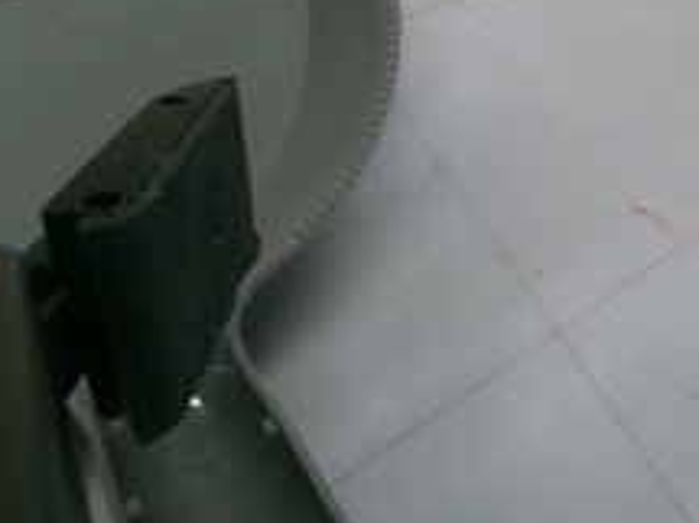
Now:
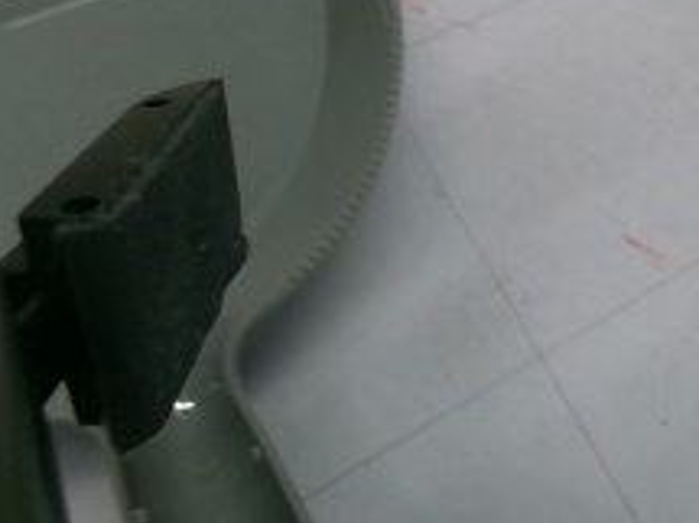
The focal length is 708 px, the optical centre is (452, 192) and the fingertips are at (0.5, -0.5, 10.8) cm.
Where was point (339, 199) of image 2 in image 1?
[331, 173]
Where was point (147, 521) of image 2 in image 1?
[141, 513]
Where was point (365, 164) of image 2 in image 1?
[360, 137]
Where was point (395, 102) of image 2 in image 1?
[392, 77]
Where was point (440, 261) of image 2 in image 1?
[443, 236]
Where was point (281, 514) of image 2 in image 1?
[308, 507]
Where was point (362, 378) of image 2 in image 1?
[370, 361]
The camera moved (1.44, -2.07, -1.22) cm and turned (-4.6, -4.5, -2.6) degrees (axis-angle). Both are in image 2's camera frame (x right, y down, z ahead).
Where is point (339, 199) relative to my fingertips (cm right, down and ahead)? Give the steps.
Same point in image 1: (331, 173)
Lens distortion: small
With the camera's turn undone = (331, 173) rotated by (4.6, 4.5, 2.6) degrees = (389, 112)
Disparity in y = 112 - 199 = -87 px
Pixels from centre = 112 - 192 = -80 px
Depth = (focal length × move down - pixels from centre × move ahead) / disparity = (708 × (-2.07) - (-80) × (-1.22)) / (-87) = (-1465.56 - 97.6) / (-87) = -1563.16 / (-87) = 18.0 cm
Right of the camera = (x - centre x) × depth / focal length = (339 - 452) × 18.0 / 708 = -2.9 cm
Down from the camera = (y - centre y) × depth / focal length = (199 - 192) × 18.0 / 708 = 0.2 cm
Offset = (right, down, depth) - fingertips = (-2.9, 0.2, 18.0) - (0.5, -0.5, 10.8) = (-3.4, 0.7, 7.2) cm
Is that point where the fingertips would close? no
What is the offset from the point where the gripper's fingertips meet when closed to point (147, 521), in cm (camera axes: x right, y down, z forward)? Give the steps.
Same point in image 1: (141, 513)
Lens distortion: small
With the camera's turn undone = (141, 513) rotated by (4.6, 4.5, 2.6) degrees = (202, 426)
Disparity in y = 426 - 521 = -95 px
Pixels from centre = 426 - 192 = 234 px
Depth = (focal length × move down - pixels from centre × move ahead) / disparity = (708 × (-2.07) - 234 × (-1.22)) / (-95) = (-1465.56 - (-285.48)) / (-95) = -1180.08 / (-95) = 12.4 cm
Right of the camera = (x - centre x) × depth / focal length = (147 - 452) × 12.4 / 708 = -5.3 cm
Down from the camera = (y - centre y) × depth / focal length = (521 - 192) × 12.4 / 708 = 5.8 cm
Offset = (right, down, depth) - fingertips = (-5.3, 5.8, 12.4) - (0.5, -0.5, 10.8) = (-5.8, 6.3, 1.6) cm
Is that point where the fingertips would close? no
